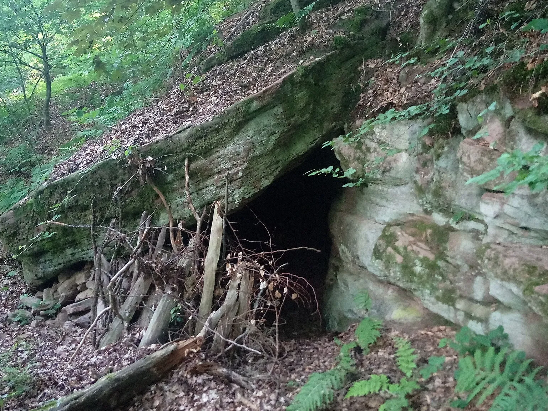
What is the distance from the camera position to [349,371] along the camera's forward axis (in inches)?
162

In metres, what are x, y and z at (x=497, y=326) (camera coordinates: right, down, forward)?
(2.23, 1.21, 3.84)

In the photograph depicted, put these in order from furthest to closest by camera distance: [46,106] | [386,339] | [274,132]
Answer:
[46,106], [274,132], [386,339]

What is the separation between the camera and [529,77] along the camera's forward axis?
3.67 meters

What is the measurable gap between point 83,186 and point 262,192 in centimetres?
297

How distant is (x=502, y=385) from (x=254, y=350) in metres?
2.54

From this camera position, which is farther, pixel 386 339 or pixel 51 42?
pixel 51 42

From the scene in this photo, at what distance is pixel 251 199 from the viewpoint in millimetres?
6137

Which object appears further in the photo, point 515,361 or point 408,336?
point 408,336

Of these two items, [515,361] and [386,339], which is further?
[386,339]

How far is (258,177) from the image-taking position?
5.89m

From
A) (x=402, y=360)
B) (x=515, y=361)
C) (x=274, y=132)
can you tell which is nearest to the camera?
(x=515, y=361)

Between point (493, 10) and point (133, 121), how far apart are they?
5.96m

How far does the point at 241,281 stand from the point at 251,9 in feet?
20.5

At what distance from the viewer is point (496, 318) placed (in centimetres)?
389

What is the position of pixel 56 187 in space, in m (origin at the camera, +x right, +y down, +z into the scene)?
(-3.66, -0.30, 6.79)

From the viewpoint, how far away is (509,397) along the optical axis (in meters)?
2.84

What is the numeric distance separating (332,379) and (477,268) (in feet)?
6.37

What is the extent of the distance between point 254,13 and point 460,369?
7662mm

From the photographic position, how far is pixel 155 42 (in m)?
10.4

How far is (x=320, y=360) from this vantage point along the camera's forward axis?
189 inches

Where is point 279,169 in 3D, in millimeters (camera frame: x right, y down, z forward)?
(83, -544, 5908)

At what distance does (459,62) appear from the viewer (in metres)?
4.59
